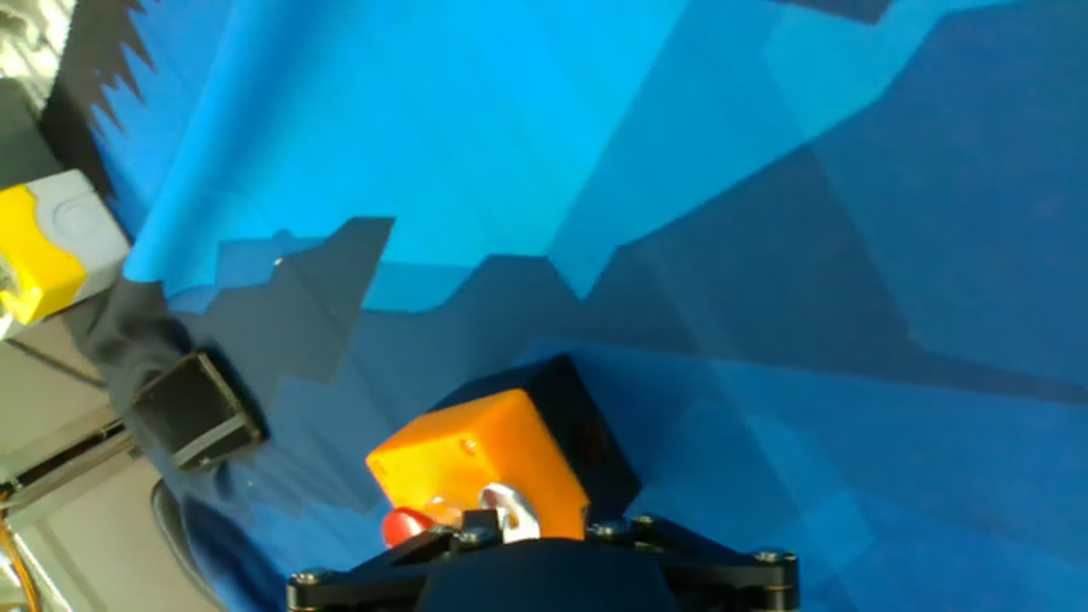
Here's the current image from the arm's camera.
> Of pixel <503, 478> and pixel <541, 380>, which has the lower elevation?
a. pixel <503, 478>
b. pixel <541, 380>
b.
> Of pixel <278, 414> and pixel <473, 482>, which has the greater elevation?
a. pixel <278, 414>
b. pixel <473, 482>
b.
